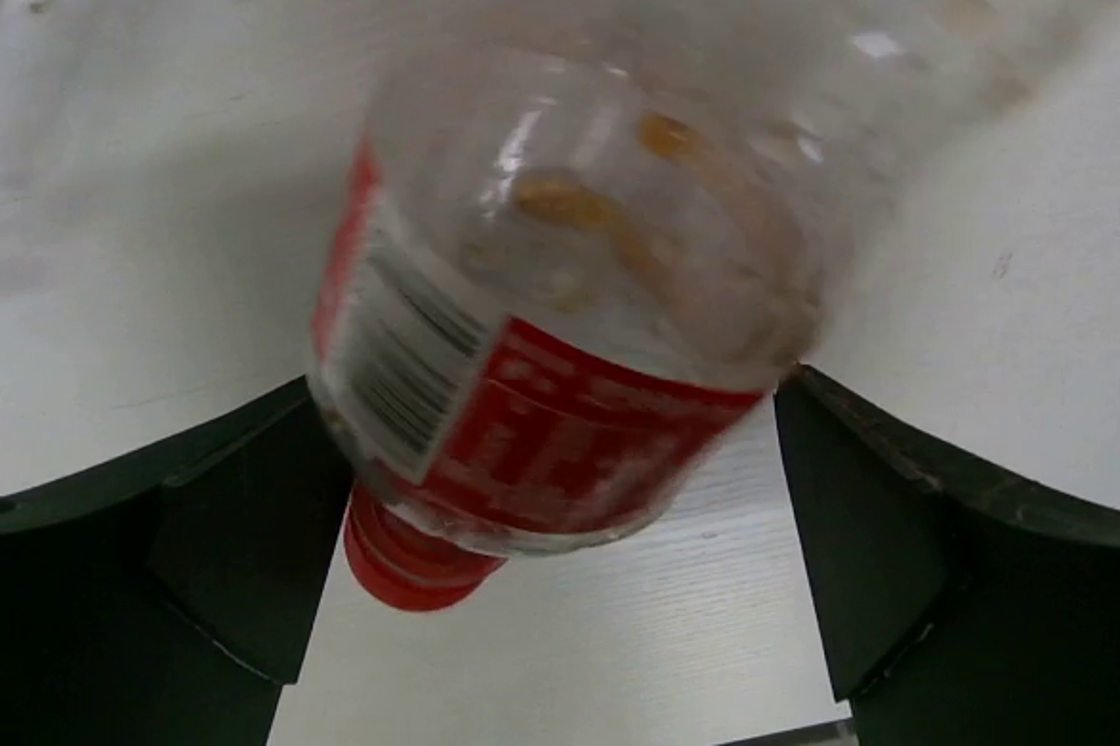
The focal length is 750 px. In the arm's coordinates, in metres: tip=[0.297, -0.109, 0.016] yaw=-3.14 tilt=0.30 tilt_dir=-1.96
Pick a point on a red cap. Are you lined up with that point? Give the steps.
Red cap: at (416, 573)
Where the gripper would land: (566, 359)
Offset right in the picture ≈ -0.028 m
Offset up in the picture ≈ -0.009 m
Picture right, in the arm's axes = (cos(yaw), sin(yaw)) = (cos(-3.14), sin(-3.14)) = (-1.000, -0.002)
Picture up, in the arm's axes = (-sin(yaw), cos(yaw)) = (0.002, -1.000)
Move = offset right · picture right + offset up · picture up = -0.028 · (-1.000, -0.002) + (-0.009) · (0.002, -1.000) = (0.028, 0.009) m
Target = tip + move = (0.297, -0.109) + (0.028, 0.009) = (0.325, -0.100) m
Length of the move = √(0.028² + 0.009²) = 0.029 m
Lined up (within 0.02 m)? 0.029 ≥ 0.02, so no
